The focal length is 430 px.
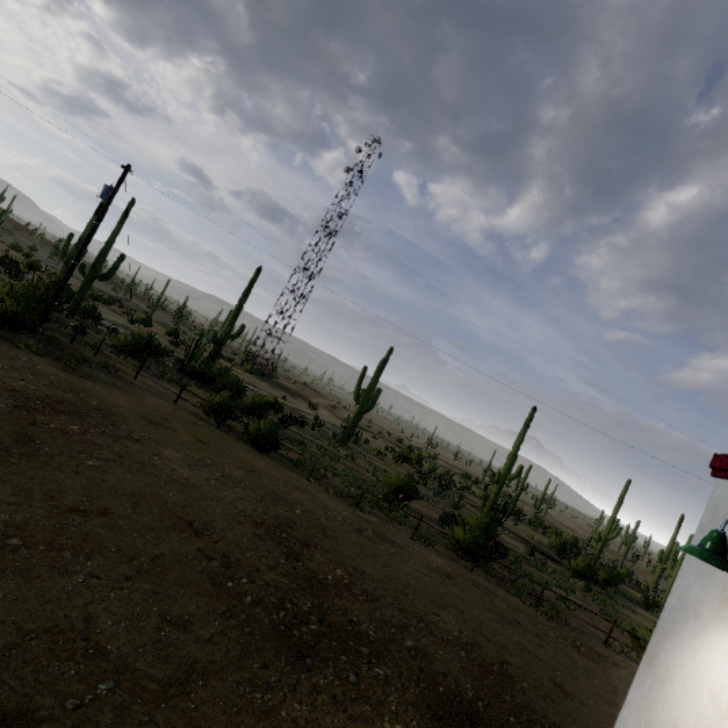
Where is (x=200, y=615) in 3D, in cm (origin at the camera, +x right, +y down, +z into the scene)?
(-234, 366, 633)

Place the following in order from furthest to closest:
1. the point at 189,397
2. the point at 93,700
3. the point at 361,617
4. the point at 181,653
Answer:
the point at 189,397 > the point at 361,617 > the point at 181,653 > the point at 93,700

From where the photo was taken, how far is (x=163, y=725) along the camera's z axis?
14.6 feet

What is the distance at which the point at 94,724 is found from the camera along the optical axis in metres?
4.18

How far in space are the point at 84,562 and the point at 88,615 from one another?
1124 millimetres

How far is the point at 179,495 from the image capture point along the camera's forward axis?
10190mm

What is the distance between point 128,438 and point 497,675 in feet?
36.9

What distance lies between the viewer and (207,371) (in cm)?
3041

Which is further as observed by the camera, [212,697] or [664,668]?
[212,697]

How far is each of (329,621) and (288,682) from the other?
2.07m

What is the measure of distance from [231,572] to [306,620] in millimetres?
1587

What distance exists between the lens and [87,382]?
17045 millimetres

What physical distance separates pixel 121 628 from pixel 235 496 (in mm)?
6486

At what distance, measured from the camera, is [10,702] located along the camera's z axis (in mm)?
4068

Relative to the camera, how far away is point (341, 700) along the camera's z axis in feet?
19.4

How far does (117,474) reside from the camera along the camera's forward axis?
984 centimetres

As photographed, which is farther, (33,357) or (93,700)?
(33,357)

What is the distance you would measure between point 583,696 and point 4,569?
1140 cm

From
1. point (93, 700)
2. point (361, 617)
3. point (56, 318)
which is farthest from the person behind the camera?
point (56, 318)

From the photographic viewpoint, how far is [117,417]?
14424mm

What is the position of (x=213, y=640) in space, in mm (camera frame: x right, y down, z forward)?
(-2028, 3800, 5976)

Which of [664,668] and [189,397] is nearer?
[664,668]

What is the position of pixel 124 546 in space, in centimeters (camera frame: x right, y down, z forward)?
(-385, 299, 722)
